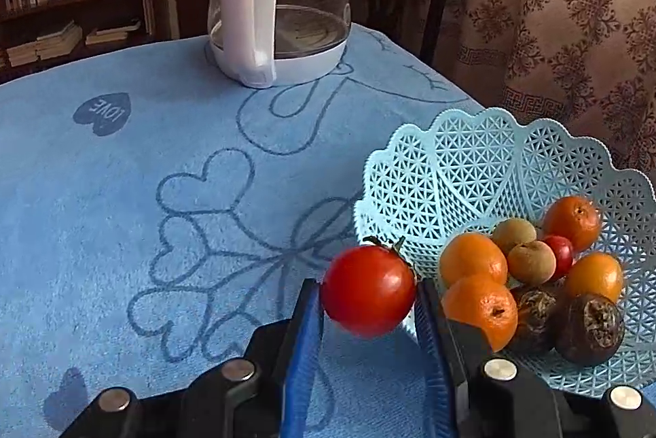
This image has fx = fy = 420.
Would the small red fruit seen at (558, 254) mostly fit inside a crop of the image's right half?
Yes
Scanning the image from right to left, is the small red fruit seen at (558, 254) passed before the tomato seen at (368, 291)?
Yes
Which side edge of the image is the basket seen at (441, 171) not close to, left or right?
Left
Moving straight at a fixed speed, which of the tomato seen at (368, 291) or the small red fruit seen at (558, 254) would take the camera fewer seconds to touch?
The tomato
